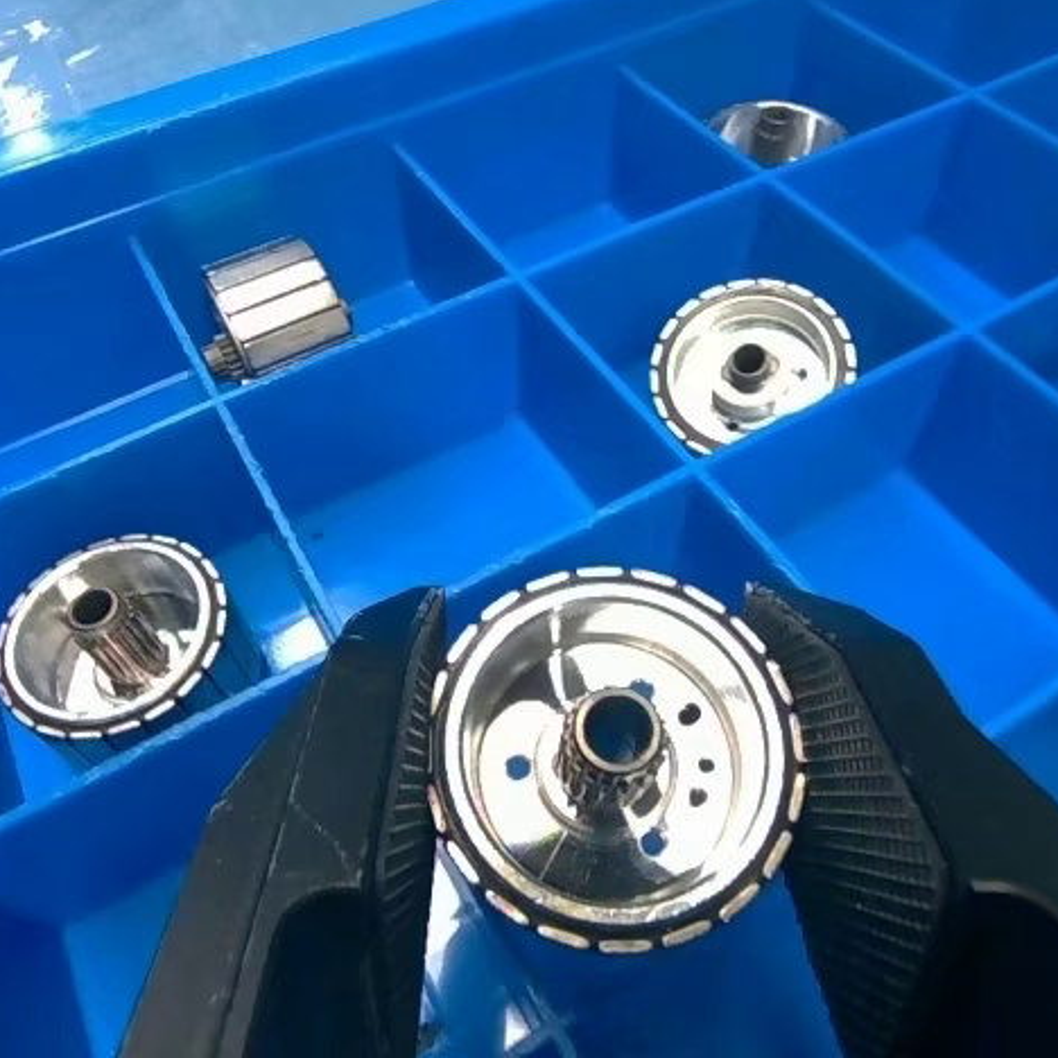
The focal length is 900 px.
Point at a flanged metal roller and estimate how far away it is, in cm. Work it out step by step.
Pixel: (618, 792)
Edge pixels: (617, 568), (617, 952)
Span in the image = 952 - 568 = 384 px
Real span ~ 3.7 cm
Depth = focal length * real span / span in the image = 900 * 3.7 / 384 = 8.7 cm
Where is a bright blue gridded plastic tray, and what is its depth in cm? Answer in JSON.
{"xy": [500, 170], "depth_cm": 19.0}
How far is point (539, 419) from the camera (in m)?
0.173
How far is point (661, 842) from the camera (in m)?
0.081
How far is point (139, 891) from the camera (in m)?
0.132
